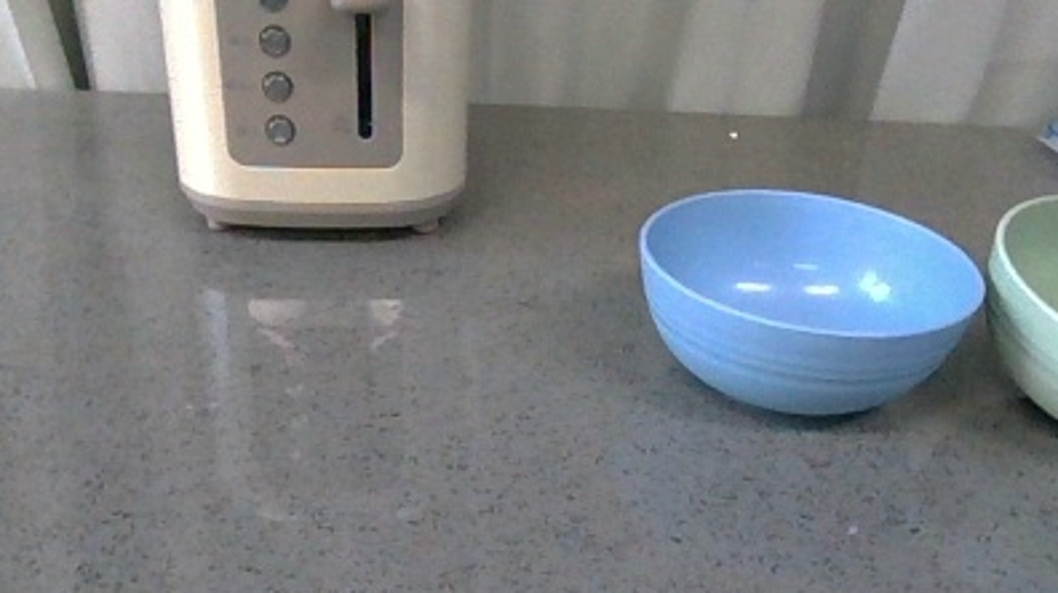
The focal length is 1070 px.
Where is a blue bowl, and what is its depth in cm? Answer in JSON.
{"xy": [802, 300], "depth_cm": 48.7}
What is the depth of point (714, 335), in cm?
39.4
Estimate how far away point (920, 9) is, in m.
0.745
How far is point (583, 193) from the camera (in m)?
0.632
